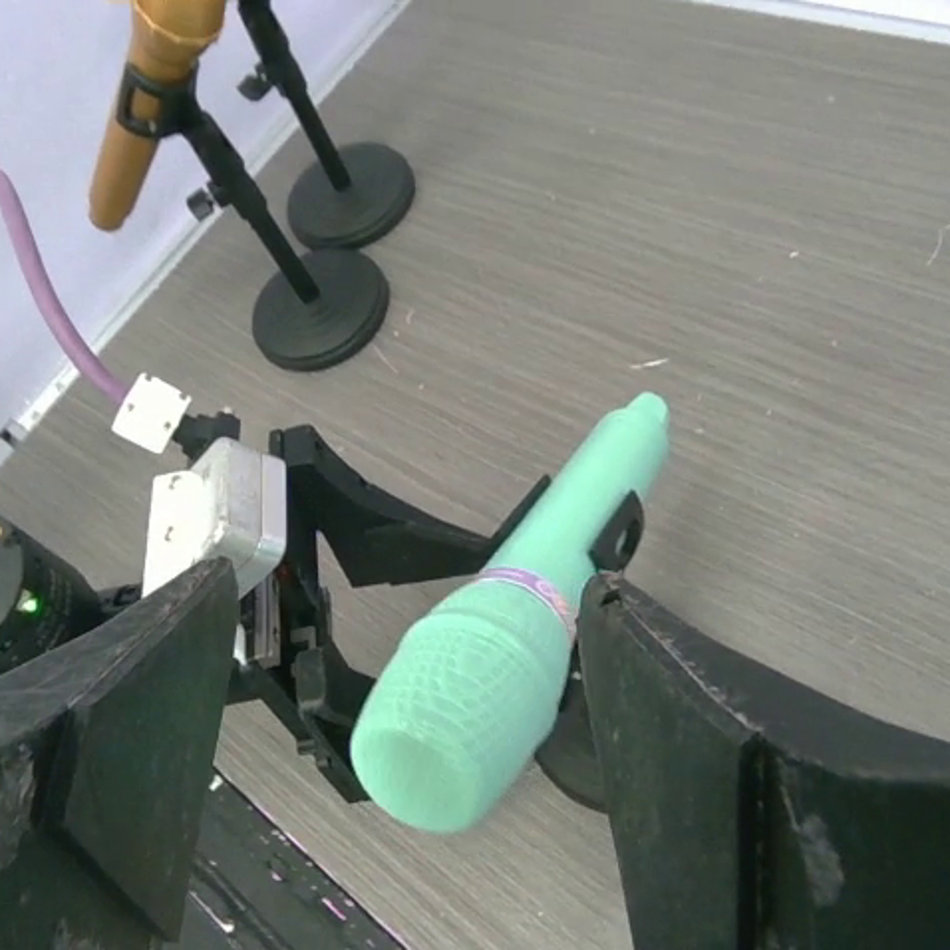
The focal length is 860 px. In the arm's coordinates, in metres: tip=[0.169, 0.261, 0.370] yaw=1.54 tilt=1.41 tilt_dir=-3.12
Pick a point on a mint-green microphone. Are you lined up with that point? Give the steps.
Mint-green microphone: at (464, 702)
Where the gripper would land, going straight down: (630, 850)
Offset right in the image ~ -0.007 m
Offset up in the image ~ -0.001 m
Image right, in the arm's axes = (cos(yaw), sin(yaw)) = (cos(1.54), sin(1.54)) = (0.031, 1.000)
Image up, in the arm's axes = (-sin(yaw), cos(yaw)) = (-1.000, 0.031)
Move = offset right * image right + offset up * image up = -0.007 * (0.031, 1.000) + (-0.001) * (-1.000, 0.031) = (0.001, -0.007) m
New position = tip + move = (0.169, 0.261) + (0.001, -0.007) = (0.170, 0.254) m
Distance to move = sqrt(0.001**2 + (-0.007)**2) = 0.007 m
Lined up (within 0.02 m)? 0.007 < 0.02, so yes
